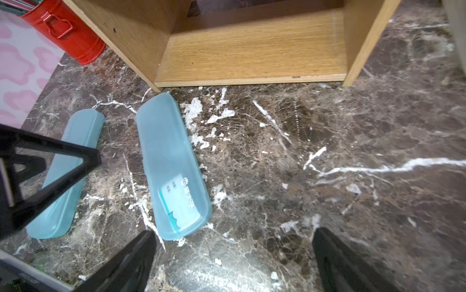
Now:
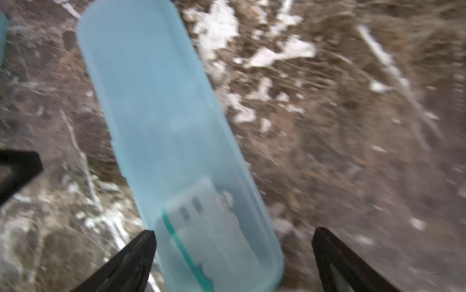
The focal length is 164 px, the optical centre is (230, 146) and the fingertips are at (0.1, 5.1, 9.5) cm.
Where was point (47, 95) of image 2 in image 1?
[117, 147]
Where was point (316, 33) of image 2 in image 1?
[235, 106]
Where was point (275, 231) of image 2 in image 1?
[217, 198]
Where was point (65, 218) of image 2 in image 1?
[119, 206]
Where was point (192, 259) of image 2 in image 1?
[169, 209]
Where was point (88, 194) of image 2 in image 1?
[131, 192]
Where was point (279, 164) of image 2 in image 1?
[220, 165]
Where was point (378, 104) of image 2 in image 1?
[262, 132]
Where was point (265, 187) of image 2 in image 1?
[213, 177]
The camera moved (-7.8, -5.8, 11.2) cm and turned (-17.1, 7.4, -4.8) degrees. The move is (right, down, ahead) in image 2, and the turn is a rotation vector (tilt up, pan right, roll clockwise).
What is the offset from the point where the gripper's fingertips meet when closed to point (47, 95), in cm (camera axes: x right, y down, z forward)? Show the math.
Same point in image 1: (117, 147)
Lens distortion: small
Corrected for the turn = (117, 147) rotated by (17.1, -7.4, 4.8) degrees = (77, 81)
Parallax in x = 77 - 47 = 30 px
Pixels from centre = 77 - 230 = -153 px
Depth = (focal length * move right - pixels from centre * move ahead) / parallax = (164 * (-7.8) - (-153) * 11.2) / 30 = (-1279.2 - (-1713.6)) / 30 = 434.4 / 30 = 14.5 cm
Right of the camera ~ -16.3 cm
Down from the camera ~ -4.2 cm
Offset = (right, down, depth) - fingertips = (-16.3, -4.2, 14.5) - (0.1, 5.1, 9.5) = (-16.4, -9.3, 5.0) cm
Between the fingers? no
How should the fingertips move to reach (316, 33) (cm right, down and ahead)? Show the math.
Same point in image 1: (235, 106)
Lens distortion: small
Corrected for the turn = (235, 106) rotated by (17.1, -7.4, 4.8) degrees = (219, 48)
Parallax in x = 219 - 316 = -97 px
Pixels from centre = 219 - 230 = -11 px
Depth = (focal length * move right - pixels from centre * move ahead) / parallax = (164 * (-7.8) - (-11) * 11.2) / (-97) = (-1279.2 - (-123.2)) / (-97) = -1156 / (-97) = 11.9 cm
Right of the camera ~ 6.2 cm
Down from the camera ~ -7.6 cm
Offset = (right, down, depth) - fingertips = (6.2, -7.6, 11.9) - (0.1, 5.1, 9.5) = (6.1, -12.7, 2.4) cm
Between the fingers? no
